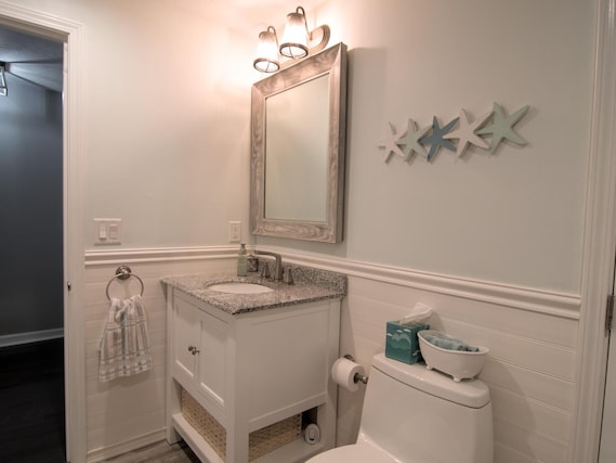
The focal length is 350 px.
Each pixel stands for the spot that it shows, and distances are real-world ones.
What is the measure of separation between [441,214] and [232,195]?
132 cm

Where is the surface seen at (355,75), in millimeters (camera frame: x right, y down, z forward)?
(223, -727, 1625)

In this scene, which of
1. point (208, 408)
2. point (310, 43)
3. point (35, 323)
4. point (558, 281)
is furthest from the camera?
point (35, 323)

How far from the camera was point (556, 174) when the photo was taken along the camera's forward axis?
40.2 inches

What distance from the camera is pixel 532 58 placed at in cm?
107

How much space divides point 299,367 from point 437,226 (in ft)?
2.78

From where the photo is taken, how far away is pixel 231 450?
138 centimetres

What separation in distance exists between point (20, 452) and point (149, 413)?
62cm

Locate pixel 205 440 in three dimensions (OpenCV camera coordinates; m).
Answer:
(-0.50, 1.01, 1.69)

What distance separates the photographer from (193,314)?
5.49 feet

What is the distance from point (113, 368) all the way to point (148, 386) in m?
0.27

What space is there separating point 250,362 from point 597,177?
1292 mm

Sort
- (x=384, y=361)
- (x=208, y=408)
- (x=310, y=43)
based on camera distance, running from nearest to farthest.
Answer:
1. (x=384, y=361)
2. (x=208, y=408)
3. (x=310, y=43)

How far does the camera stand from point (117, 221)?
70.6 inches

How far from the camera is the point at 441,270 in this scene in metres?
1.31

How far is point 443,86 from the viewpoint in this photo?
4.26 ft

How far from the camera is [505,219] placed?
113 cm

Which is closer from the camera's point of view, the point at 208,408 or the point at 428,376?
the point at 428,376

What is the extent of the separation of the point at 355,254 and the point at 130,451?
5.21ft

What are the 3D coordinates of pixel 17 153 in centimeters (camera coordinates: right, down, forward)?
(-251, -68, 305)

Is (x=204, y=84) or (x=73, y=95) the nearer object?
(x=73, y=95)

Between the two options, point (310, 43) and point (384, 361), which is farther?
point (310, 43)

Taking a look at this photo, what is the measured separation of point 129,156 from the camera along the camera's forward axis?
182 cm
